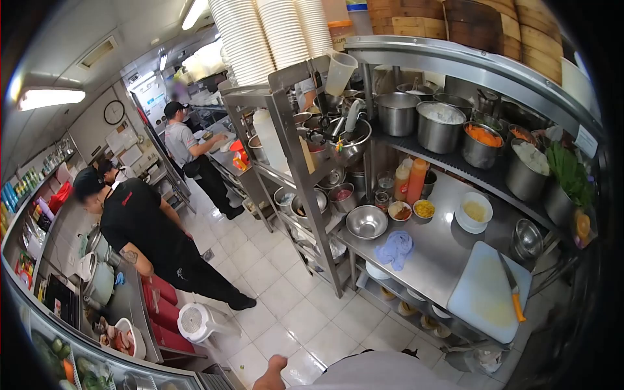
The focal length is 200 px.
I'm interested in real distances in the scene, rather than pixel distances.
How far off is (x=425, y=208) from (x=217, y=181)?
6.780ft

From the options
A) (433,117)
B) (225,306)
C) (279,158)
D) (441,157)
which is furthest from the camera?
(225,306)

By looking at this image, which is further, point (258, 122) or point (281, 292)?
point (281, 292)

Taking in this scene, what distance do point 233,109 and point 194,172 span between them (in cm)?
132.4

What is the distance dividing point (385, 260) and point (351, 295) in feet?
2.82

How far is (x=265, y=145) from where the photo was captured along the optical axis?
2.195 feet

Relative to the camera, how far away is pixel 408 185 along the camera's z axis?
2.778 feet

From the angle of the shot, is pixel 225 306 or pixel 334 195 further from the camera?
pixel 225 306

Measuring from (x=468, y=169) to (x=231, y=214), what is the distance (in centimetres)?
238.0

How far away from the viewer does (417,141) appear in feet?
1.74

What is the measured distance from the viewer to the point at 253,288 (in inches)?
64.67

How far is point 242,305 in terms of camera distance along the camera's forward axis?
4.973 ft

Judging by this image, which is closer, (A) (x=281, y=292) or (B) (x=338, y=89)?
(B) (x=338, y=89)

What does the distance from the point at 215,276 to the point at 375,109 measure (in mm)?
1505

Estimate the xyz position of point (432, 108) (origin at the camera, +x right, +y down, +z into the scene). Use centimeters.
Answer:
(40.4, -27.8, 49.5)

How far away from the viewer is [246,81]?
20.71 inches

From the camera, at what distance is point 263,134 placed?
63.7 cm

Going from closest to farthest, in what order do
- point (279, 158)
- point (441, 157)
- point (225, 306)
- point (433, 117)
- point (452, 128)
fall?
point (452, 128) < point (441, 157) < point (433, 117) < point (279, 158) < point (225, 306)

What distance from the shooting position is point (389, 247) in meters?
0.75

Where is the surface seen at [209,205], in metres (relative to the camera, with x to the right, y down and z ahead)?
(-1.386, 0.135, 2.705)

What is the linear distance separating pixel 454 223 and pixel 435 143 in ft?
1.62

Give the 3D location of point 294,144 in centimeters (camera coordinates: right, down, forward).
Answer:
(-2.6, -13.7, 51.6)

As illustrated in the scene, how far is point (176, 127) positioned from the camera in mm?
1519
